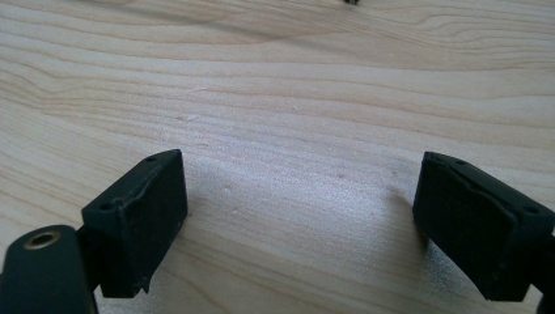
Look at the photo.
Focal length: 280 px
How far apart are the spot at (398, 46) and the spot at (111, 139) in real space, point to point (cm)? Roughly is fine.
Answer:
14
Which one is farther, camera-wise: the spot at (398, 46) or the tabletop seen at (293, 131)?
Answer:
spot at (398, 46)
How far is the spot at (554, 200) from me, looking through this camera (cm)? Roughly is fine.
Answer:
10
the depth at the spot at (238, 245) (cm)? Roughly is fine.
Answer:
10
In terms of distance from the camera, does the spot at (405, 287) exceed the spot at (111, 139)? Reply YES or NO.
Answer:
NO
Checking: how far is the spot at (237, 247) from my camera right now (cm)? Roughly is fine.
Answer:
9
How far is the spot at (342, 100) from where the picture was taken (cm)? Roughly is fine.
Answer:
12
